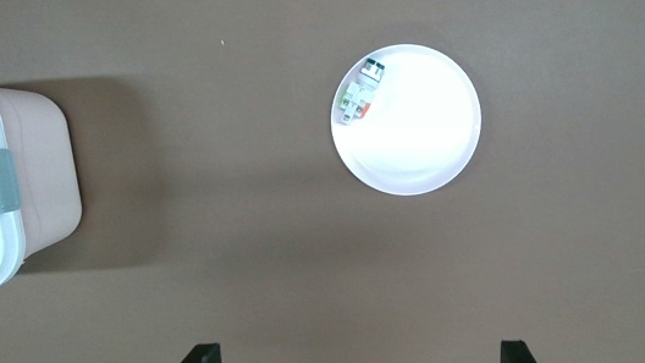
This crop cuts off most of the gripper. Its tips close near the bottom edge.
side-to-side offset of the plate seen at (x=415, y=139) from fingertips
In centimetres, please. Tell me briefly.
=> I'd say 4.4 cm to the right.
If the hand keeps moving straight where it points, how far until the fingertips are level with the plate (centimetres)? Tell me briefly.
=> About 44.2 cm, forward only.
up or down in the picture so the gripper points at the plate
Tell me briefly.
=> In the picture, up.
